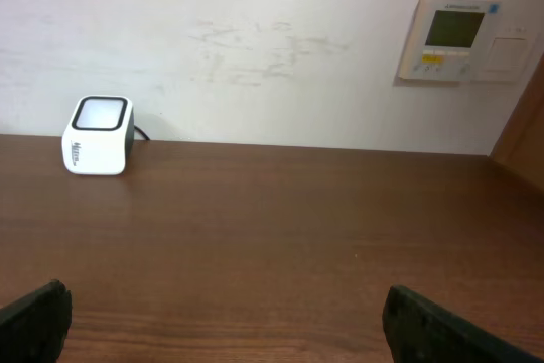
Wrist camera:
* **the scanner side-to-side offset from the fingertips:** 19.1 centimetres to the left.
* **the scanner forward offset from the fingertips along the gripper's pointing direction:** 38.5 centimetres.
